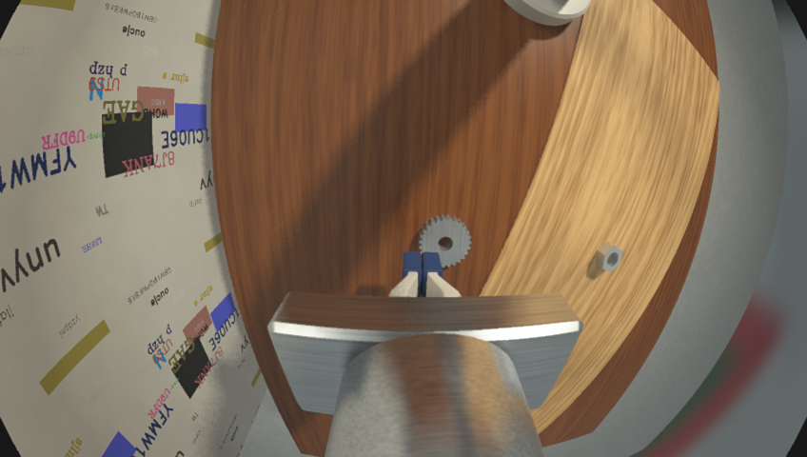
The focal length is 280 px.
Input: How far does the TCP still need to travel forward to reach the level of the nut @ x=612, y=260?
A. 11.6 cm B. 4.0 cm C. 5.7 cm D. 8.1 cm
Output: B
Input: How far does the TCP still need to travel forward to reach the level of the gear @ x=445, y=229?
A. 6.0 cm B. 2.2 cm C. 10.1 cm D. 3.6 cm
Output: D
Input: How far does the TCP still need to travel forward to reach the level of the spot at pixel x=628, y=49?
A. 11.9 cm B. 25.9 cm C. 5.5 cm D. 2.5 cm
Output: C
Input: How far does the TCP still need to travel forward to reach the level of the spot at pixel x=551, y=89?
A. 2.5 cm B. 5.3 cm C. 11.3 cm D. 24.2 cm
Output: B
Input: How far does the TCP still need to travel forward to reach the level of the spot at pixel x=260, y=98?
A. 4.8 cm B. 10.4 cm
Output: A
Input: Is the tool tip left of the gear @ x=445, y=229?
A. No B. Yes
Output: B
